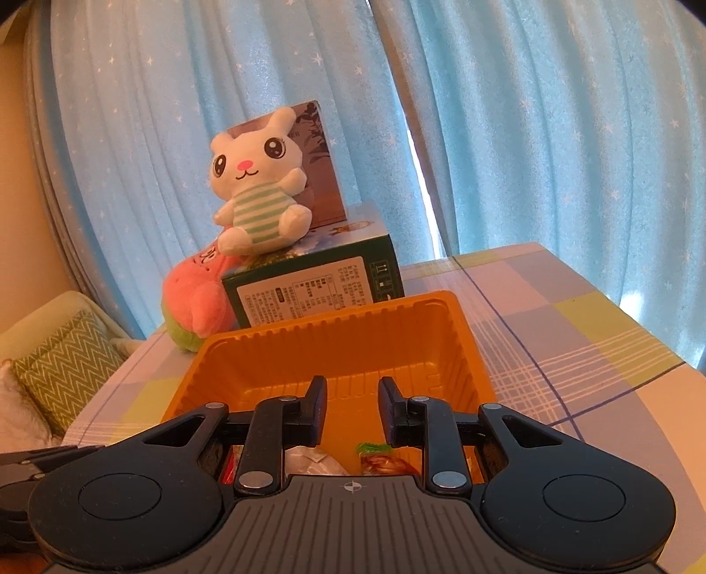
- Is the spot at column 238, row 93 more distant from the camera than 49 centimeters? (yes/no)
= yes
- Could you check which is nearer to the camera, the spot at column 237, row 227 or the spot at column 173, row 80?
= spot at column 237, row 227
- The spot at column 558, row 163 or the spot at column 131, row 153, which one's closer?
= spot at column 558, row 163
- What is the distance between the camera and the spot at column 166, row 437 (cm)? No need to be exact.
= 7
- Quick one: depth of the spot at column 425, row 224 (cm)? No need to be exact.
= 60
